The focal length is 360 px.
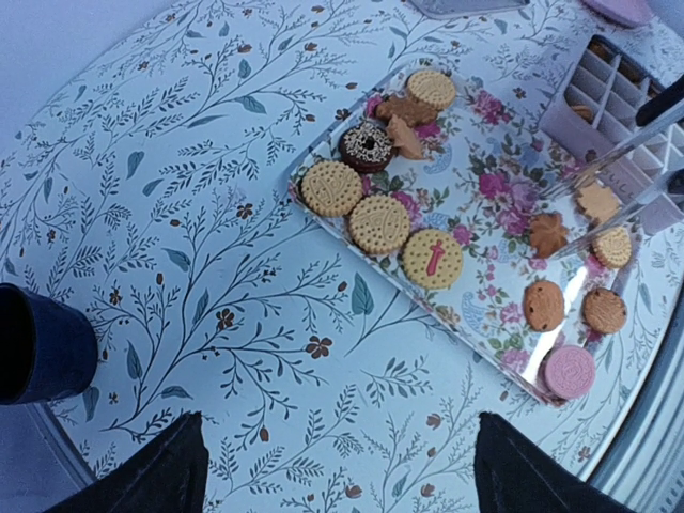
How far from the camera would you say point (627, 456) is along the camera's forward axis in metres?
0.23

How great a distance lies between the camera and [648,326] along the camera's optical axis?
264 mm

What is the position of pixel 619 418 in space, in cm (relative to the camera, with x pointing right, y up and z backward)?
(25.6, -15.2, -24.1)

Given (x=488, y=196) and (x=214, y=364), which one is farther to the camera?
(x=488, y=196)

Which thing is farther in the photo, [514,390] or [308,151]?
[308,151]

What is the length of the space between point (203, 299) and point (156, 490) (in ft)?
0.73

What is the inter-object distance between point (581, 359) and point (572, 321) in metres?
0.04

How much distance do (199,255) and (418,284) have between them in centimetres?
17.7

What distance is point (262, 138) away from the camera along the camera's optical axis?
317 mm

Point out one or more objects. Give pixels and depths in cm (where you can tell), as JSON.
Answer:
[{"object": "dark ring", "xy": [367, 145]}, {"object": "leaf cookie", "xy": [595, 200], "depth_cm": 28.3}]

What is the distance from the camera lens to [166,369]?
25.8cm

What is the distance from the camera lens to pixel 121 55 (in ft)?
1.18

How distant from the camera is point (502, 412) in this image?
0.25m

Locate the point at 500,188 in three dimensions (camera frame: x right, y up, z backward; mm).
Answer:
(143, 56, -299)

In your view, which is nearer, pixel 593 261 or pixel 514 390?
pixel 514 390

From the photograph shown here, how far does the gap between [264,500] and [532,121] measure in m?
0.43

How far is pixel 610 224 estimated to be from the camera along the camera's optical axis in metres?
0.27

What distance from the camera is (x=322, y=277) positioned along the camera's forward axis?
280mm
